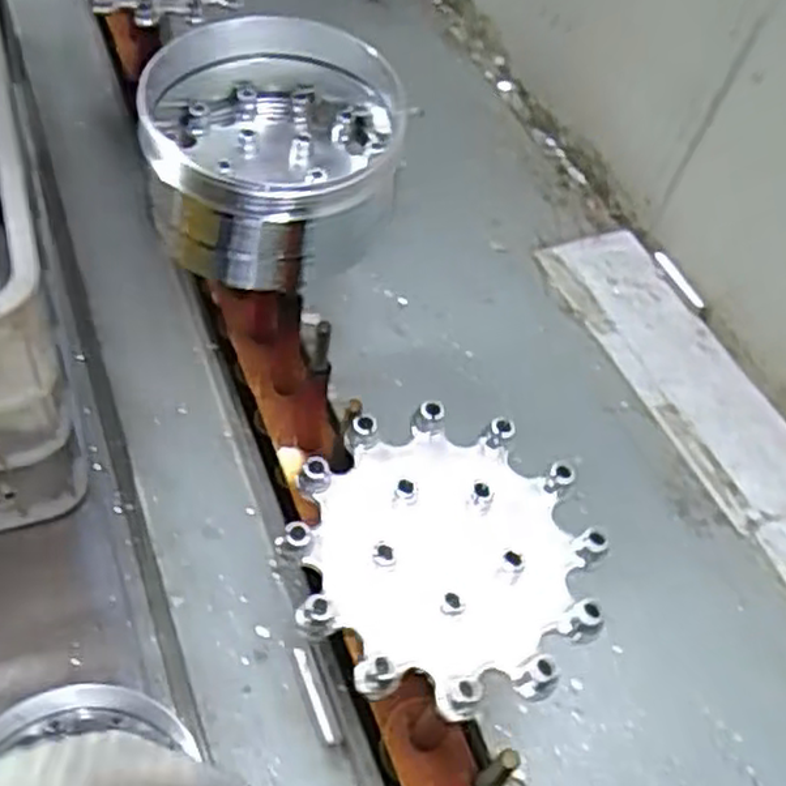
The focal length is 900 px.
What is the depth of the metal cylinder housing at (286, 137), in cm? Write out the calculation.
Edges: (266, 15), (266, 292)
Actual span ≈ 17.1 cm
Span in the image = 292 - 15 = 277 px
Distance from the camera = focal length * actual span / span in the image = 900 * 17.1 / 277 = 55.6 cm
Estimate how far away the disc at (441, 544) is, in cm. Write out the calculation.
Edges: (277, 548), (605, 548)
Actual span ≈ 15.4 cm
Span in the image = 605 - 277 = 328 px
Distance from the camera = focal length * actual span / span in the image = 900 * 15.4 / 328 = 42.3 cm
